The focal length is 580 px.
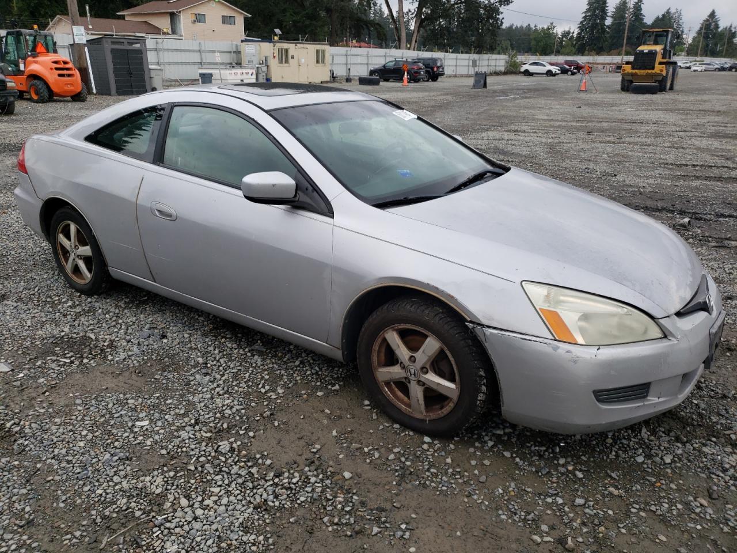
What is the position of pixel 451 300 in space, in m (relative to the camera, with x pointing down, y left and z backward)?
(0.10, -0.35, -2.45)

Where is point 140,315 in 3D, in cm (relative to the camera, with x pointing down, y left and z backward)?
(27, 160, -404)

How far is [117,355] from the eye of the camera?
3521 mm

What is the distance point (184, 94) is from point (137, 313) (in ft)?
5.06

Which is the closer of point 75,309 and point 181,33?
point 75,309

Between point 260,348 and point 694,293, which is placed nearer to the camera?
point 694,293

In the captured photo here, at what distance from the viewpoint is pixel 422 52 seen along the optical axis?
54.0 metres

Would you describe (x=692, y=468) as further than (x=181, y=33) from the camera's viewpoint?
No

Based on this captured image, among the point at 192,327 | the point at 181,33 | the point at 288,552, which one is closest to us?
the point at 288,552

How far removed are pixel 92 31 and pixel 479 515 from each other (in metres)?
44.0

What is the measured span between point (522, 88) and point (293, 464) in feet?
111

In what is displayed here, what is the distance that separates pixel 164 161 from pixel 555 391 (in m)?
2.59

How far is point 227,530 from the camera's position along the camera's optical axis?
88.0 inches

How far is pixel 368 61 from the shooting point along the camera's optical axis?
45125 millimetres

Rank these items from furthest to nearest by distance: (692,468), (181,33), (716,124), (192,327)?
(181,33) → (716,124) → (192,327) → (692,468)

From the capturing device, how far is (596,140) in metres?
12.4

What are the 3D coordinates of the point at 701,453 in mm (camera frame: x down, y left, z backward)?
(805, -1515, -2627)

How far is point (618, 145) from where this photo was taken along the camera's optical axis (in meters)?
11.7

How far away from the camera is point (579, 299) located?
2.33 m

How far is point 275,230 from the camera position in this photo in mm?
2957

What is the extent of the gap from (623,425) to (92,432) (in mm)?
2441

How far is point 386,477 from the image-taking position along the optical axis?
251 centimetres

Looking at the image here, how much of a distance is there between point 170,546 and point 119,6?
218 feet
